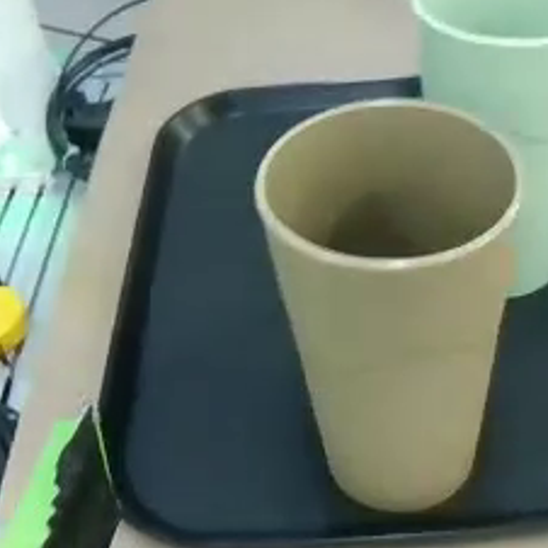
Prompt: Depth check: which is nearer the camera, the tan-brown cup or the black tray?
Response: It looks like the tan-brown cup is nearer.

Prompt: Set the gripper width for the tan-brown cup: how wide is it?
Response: Around 7.3 cm across.

